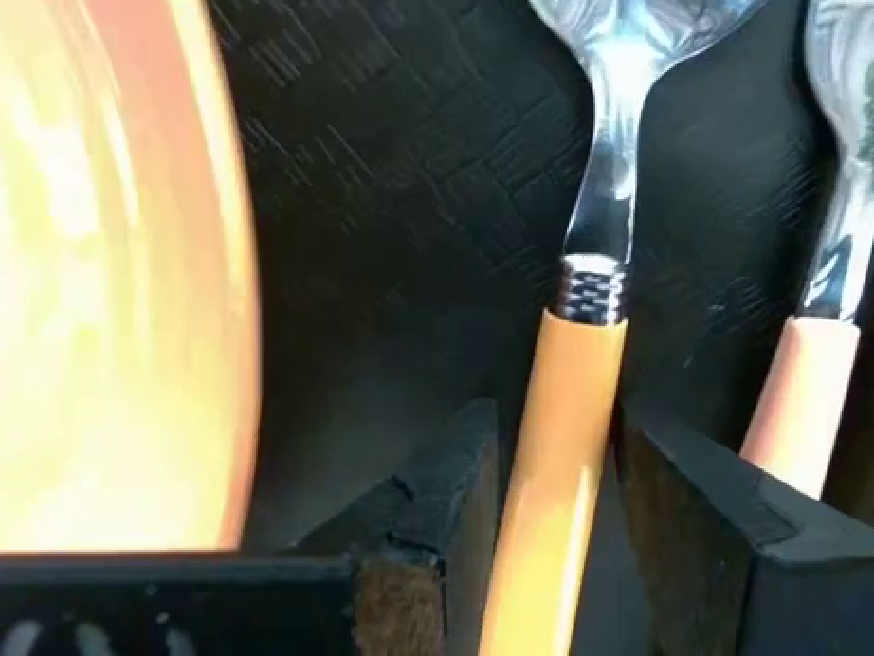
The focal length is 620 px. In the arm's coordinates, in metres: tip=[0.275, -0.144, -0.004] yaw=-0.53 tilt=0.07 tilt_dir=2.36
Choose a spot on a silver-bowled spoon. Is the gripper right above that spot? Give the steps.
Silver-bowled spoon: at (573, 383)
Spot straight below the gripper: (565, 422)
Gap right in the picture ≈ 0.000 m
Gap up in the picture ≈ 0.012 m
Picture right, in the arm's axes = (cos(yaw), sin(yaw)) = (cos(-0.53), sin(-0.53)) = (0.863, -0.506)
Picture up, in the arm's axes = (-sin(yaw), cos(yaw)) = (0.506, 0.863)
Move = gap right · picture right + gap up · picture up = 0.000 · (0.863, -0.506) + 0.012 · (0.506, 0.863) = (0.006, 0.010) m
New position = tip + move = (0.275, -0.144) + (0.006, 0.010) = (0.281, -0.134) m
Length of the move = √(0.006² + 0.010²) = 0.012 m
Lined up (within 0.02 m)? 0.012 < 0.02, so yes
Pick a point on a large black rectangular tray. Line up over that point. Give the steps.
Large black rectangular tray: at (378, 200)
Spot straight below the gripper: (565, 422)
Gap right in the picture ≈ -0.031 m
Gap up in the picture ≈ 0.039 m
Picture right, in the arm's axes = (cos(yaw), sin(yaw)) = (cos(-0.53), sin(-0.53)) = (0.863, -0.506)
Picture up, in the arm's axes = (-sin(yaw), cos(yaw)) = (0.506, 0.863)
Move = gap right · picture right + gap up · picture up = -0.031 · (0.863, -0.506) + 0.039 · (0.506, 0.863) = (-0.007, 0.049) m
New position = tip + move = (0.275, -0.144) + (-0.007, 0.049) = (0.268, -0.095) m
Length of the move = √((-0.007)² + 0.049²) = 0.049 m
Lined up before the move (within 0.02 m)? 0.049 ≥ 0.02, so no
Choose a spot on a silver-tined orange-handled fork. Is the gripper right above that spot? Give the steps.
Silver-tined orange-handled fork: at (804, 400)
Spot straight below the gripper: (565, 422)
Gap right in the picture ≈ 0.037 m
Gap up in the picture ≈ 0.010 m
Picture right, in the arm's axes = (cos(yaw), sin(yaw)) = (cos(-0.53), sin(-0.53)) = (0.863, -0.506)
Picture up, in the arm's axes = (-sin(yaw), cos(yaw)) = (0.506, 0.863)
Move = gap right · picture right + gap up · picture up = 0.037 · (0.863, -0.506) + 0.010 · (0.506, 0.863) = (0.037, -0.010) m
New position = tip + move = (0.275, -0.144) + (0.037, -0.010) = (0.312, -0.154) m
Length of the move = √(0.037² + (-0.010)²) = 0.038 m
Lined up (within 0.02 m)? 0.038 ≥ 0.02, so no
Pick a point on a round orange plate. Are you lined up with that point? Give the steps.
Round orange plate: at (40, 258)
Spot straight below the gripper: (565, 422)
Gap right in the picture ≈ -0.086 m
Gap up in the picture ≈ 0.030 m
Picture right, in the arm's axes = (cos(yaw), sin(yaw)) = (cos(-0.53), sin(-0.53)) = (0.863, -0.506)
Picture up, in the arm's axes = (-sin(yaw), cos(yaw)) = (0.506, 0.863)
Move = gap right · picture right + gap up · picture up = -0.086 · (0.863, -0.506) + 0.030 · (0.506, 0.863) = (-0.059, 0.069) m
New position = tip + move = (0.275, -0.144) + (-0.059, 0.069) = (0.216, -0.075) m
Length of the move = √((-0.059)² + 0.069²) = 0.091 m
Lined up (within 0.02 m)? 0.091 ≥ 0.02, so no
